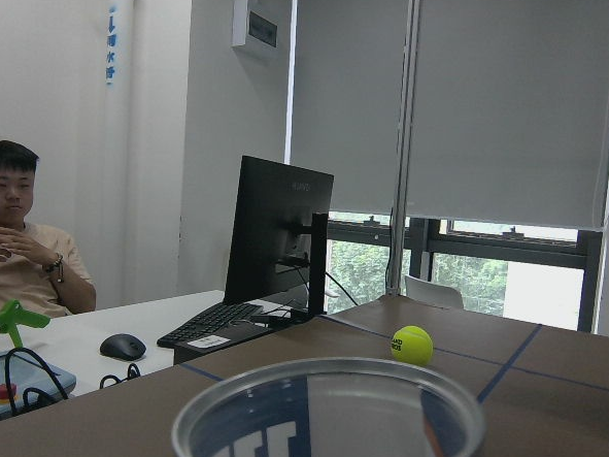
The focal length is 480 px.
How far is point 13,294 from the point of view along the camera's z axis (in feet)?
4.873

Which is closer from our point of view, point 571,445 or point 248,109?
point 571,445

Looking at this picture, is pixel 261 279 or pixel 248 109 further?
pixel 248 109

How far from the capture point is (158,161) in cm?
238.0

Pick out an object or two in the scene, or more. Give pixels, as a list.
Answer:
- holder (328, 429)

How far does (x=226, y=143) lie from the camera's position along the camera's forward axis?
2550 mm

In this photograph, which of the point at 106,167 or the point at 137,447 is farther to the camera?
the point at 106,167

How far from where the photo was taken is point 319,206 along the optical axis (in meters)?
1.354

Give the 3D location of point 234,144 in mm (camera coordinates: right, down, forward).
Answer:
(-382, -455, 2606)

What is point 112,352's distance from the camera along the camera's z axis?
1018mm

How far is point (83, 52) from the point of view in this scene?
8.185 feet

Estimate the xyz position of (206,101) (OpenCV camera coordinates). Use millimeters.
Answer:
(-494, -640, 2414)

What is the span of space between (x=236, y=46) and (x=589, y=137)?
1.795m

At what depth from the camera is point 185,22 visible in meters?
2.286

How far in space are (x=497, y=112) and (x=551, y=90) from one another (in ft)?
0.832

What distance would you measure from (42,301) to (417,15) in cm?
144.0

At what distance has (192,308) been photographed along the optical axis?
1452 millimetres

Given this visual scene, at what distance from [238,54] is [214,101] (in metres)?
0.331
